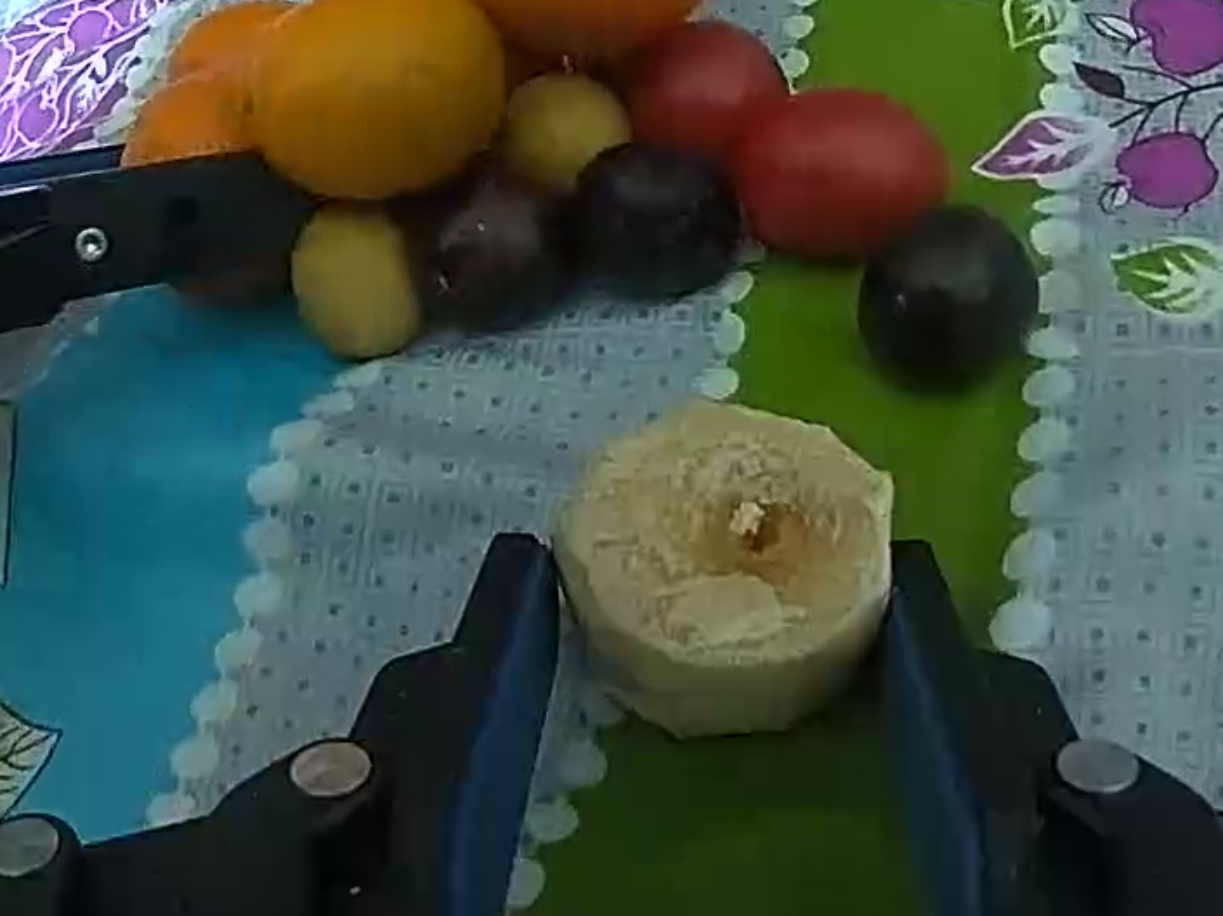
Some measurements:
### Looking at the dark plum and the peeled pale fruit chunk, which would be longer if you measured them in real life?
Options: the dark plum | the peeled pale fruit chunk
the peeled pale fruit chunk

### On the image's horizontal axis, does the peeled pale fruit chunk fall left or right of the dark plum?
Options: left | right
left

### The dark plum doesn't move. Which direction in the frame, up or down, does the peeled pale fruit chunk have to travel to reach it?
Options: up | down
up

